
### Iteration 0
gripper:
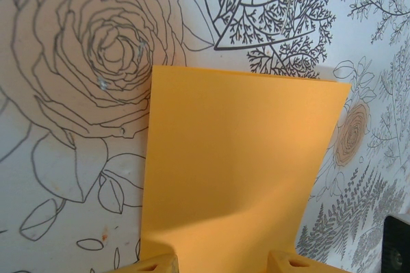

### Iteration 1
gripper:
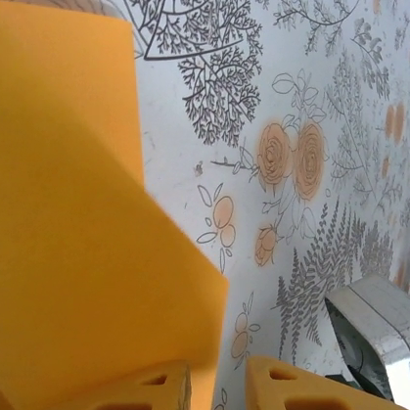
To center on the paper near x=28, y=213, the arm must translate left.

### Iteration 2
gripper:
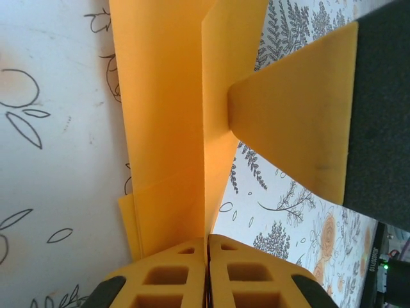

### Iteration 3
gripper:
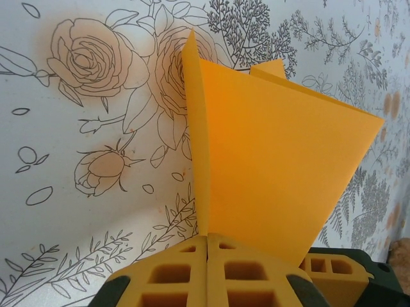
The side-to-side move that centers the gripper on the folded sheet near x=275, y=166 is 1 inch to the right.
